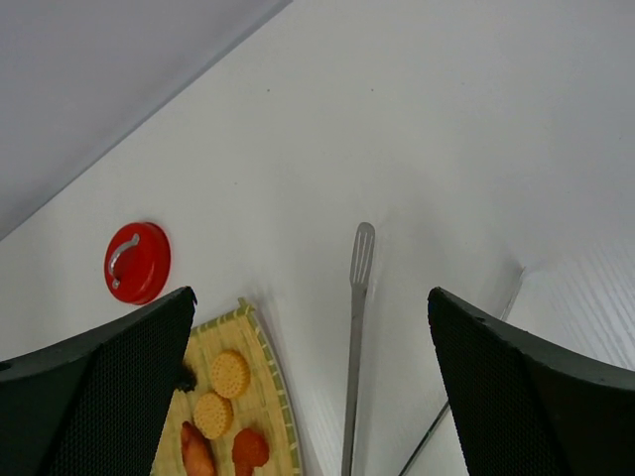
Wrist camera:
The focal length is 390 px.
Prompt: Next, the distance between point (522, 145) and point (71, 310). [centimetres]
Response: roughly 62.5 centimetres

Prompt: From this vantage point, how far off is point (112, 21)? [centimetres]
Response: Looks like 43.7 centimetres.

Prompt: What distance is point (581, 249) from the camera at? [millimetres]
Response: 284 millimetres.

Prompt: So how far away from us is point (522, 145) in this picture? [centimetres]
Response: About 31.4 centimetres.

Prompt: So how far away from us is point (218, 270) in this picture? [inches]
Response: Approximately 17.7 inches.

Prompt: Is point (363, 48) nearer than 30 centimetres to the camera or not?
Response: nope

